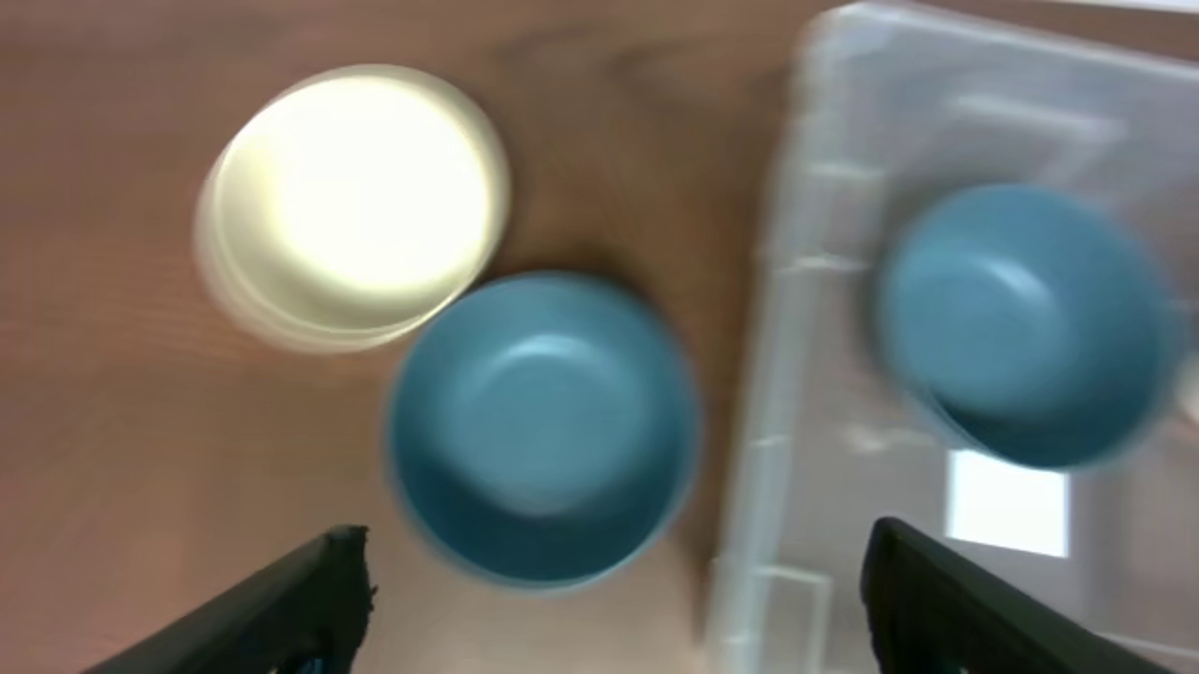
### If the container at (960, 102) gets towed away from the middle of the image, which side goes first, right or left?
right

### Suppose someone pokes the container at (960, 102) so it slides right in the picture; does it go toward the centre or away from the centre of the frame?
away from the centre

